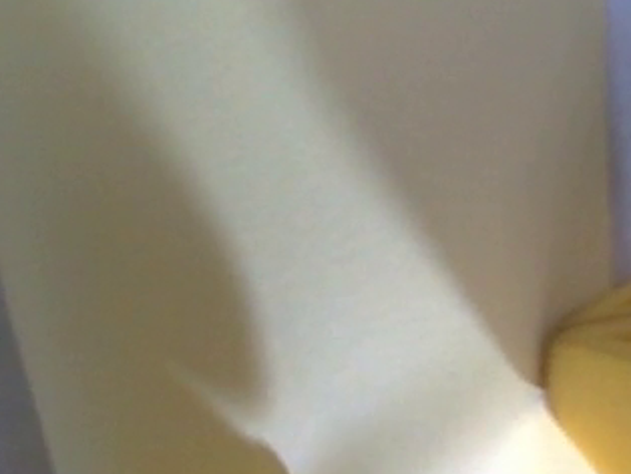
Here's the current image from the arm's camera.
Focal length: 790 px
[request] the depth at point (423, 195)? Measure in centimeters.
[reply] 10.7 centimeters
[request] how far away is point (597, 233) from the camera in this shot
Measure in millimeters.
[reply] 128 millimeters
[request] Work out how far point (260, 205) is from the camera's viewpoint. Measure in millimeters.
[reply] 94 millimeters
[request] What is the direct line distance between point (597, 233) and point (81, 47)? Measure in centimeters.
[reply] 8.6 centimeters
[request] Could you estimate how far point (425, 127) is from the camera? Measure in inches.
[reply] 4.1 inches
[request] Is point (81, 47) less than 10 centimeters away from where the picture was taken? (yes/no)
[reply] yes
